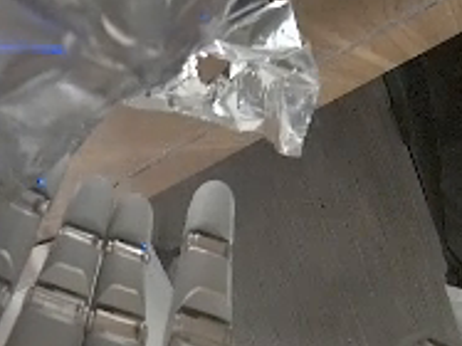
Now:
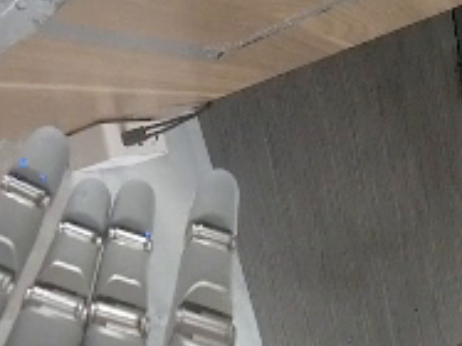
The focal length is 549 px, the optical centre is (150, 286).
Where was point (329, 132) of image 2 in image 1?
[283, 187]
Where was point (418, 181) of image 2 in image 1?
[375, 221]
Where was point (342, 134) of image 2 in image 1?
[295, 188]
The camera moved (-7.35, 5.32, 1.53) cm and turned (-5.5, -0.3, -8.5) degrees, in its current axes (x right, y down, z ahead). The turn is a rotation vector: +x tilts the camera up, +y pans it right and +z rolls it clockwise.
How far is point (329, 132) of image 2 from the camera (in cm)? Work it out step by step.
In image 1: (283, 187)
Lens distortion: small, but non-square pixels can throw off triangulation
Depth by eye: about 172.9 cm
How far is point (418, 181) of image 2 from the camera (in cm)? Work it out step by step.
In image 1: (375, 221)
Lens distortion: small, but non-square pixels can throw off triangulation
Depth by eye: about 165.8 cm
